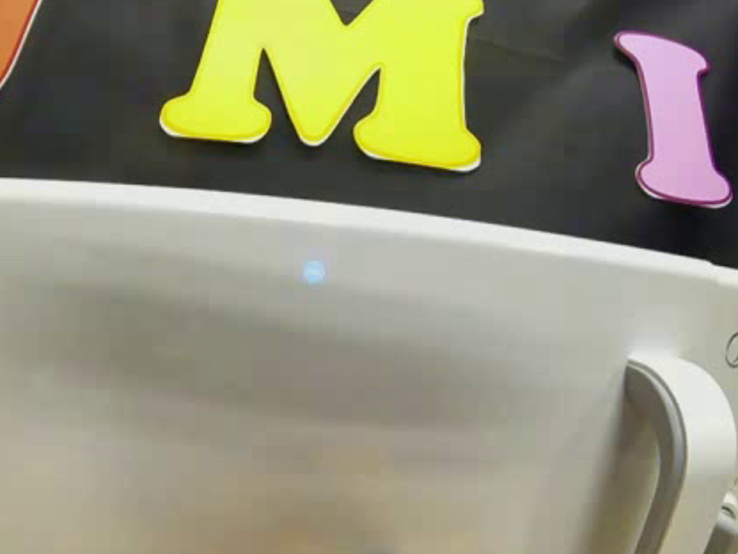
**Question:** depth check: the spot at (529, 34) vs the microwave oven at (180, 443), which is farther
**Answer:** The spot at (529, 34) is deeper.

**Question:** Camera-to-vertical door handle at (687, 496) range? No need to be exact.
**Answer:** Maybe 113 mm.

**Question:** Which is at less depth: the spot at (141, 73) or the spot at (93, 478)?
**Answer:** the spot at (93, 478)

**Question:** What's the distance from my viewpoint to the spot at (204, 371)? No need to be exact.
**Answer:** 118 mm, roughly.

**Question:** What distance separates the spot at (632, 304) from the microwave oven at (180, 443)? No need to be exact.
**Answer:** Best guess: 121 mm.

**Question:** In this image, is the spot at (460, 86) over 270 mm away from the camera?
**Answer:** yes

